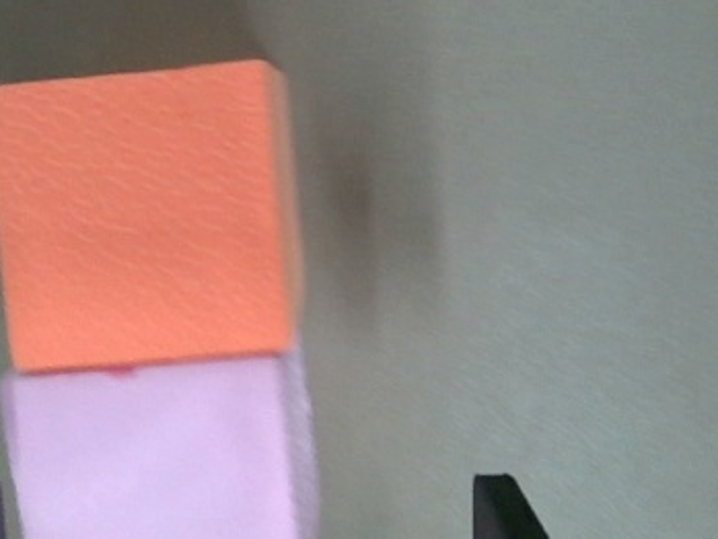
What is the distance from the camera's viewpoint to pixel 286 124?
202 millimetres

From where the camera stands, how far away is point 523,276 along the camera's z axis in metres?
0.225

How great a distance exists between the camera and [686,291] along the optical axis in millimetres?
226

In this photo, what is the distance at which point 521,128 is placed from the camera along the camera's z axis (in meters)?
0.217

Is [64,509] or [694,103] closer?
[64,509]

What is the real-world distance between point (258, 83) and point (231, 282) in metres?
0.041

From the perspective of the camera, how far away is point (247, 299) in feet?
0.531

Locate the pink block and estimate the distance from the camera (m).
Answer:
(157, 492), 0.171 m

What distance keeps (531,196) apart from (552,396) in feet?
0.185

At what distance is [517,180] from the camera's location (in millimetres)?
220

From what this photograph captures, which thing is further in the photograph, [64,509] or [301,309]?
[301,309]

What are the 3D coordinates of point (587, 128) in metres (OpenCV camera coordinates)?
(0.061, -0.038, 0.218)

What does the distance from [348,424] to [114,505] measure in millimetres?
78

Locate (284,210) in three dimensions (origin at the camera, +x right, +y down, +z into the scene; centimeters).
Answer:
(-1.7, -1.3, 18.0)

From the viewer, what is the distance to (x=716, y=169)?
0.722 ft

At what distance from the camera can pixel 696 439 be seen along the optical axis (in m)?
0.234
